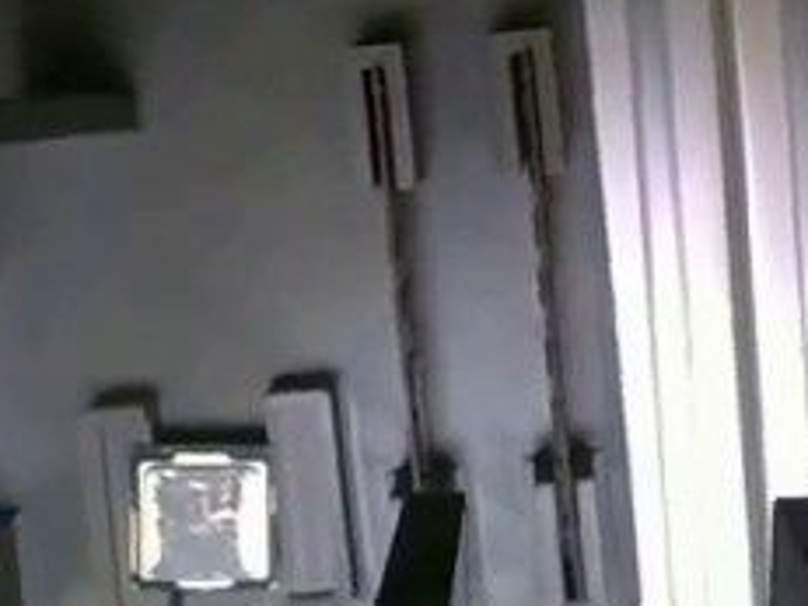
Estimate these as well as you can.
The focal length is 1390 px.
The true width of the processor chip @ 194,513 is 0.035 meters.
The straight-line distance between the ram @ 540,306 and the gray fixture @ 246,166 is 0.083 meters.
